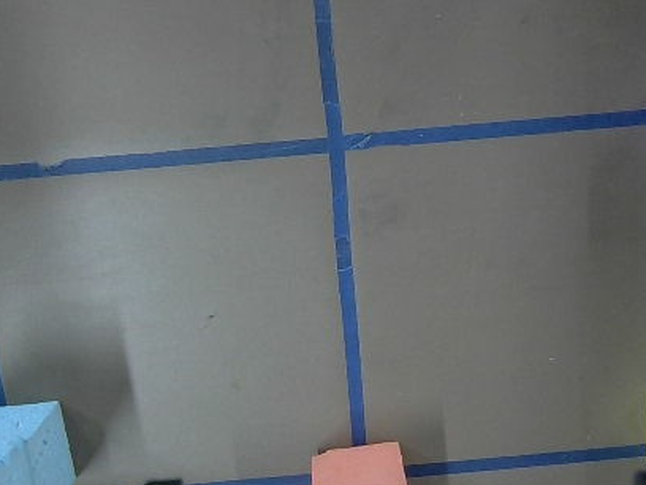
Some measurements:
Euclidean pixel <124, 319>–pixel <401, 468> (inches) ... 8.3
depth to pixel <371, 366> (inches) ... 20.2
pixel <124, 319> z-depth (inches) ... 19.9
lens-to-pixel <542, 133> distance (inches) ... 18.5
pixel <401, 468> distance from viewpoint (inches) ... 19.2
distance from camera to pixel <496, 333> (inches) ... 19.9
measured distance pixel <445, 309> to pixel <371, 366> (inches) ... 2.6
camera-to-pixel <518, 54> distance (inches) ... 18.0
